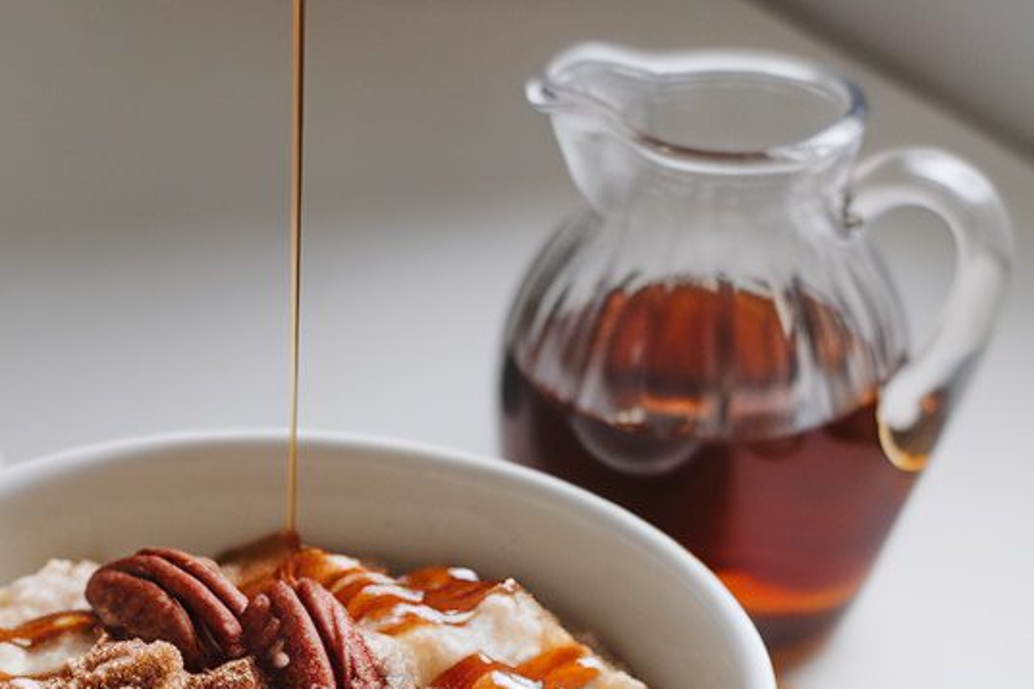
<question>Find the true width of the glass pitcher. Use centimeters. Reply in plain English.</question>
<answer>It measures about 9.1 centimetres.</answer>
